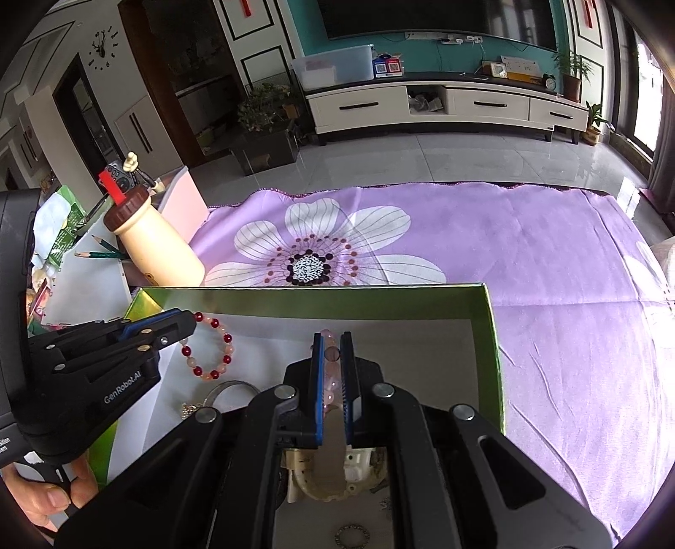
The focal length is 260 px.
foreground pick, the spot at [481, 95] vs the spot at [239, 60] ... The spot at [481, 95]
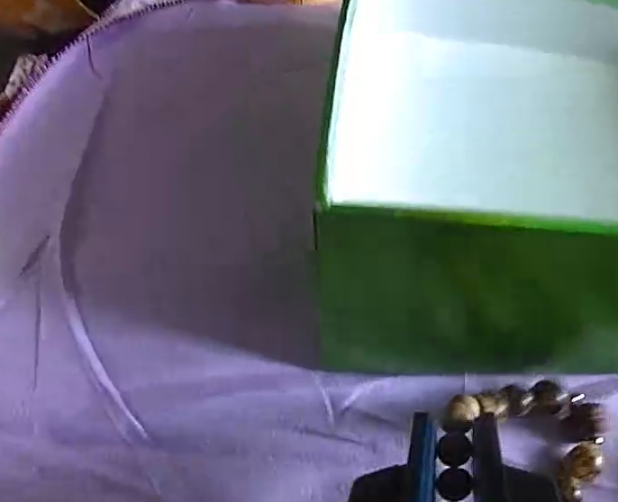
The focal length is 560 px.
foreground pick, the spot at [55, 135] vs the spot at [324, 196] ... The spot at [324, 196]
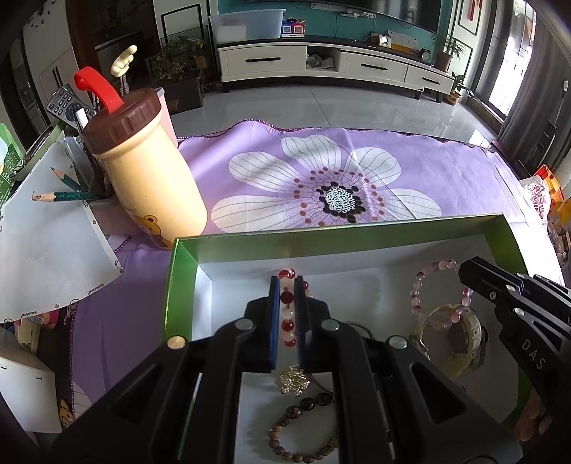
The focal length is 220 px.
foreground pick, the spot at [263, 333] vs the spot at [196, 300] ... The spot at [263, 333]
